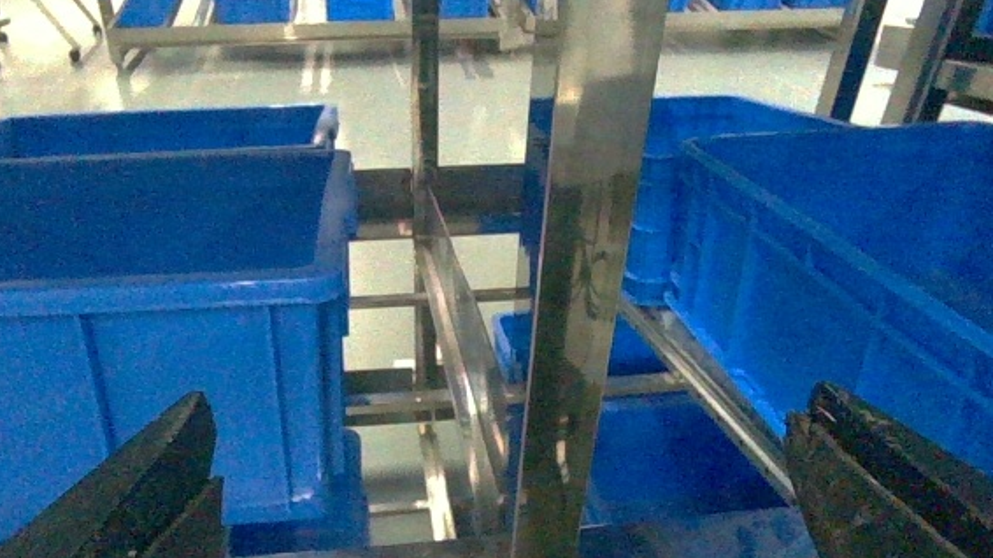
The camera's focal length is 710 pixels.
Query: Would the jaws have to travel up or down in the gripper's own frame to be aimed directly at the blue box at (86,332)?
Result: Down
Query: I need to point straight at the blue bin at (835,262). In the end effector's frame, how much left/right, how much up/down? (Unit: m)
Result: 0.232 m right / 0.163 m down
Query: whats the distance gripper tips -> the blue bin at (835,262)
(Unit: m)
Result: 0.406 m
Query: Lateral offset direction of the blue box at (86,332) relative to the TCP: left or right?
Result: Left
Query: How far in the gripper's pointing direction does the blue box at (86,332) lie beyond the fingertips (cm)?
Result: 22.5 cm
